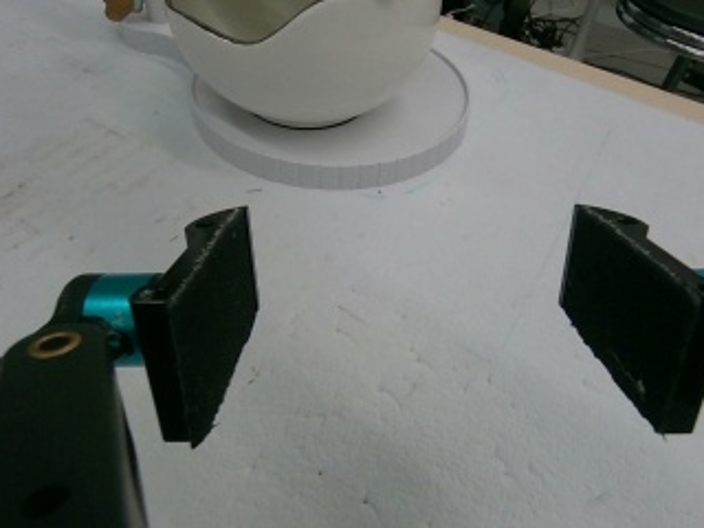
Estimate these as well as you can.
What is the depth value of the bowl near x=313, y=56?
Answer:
around 198 mm
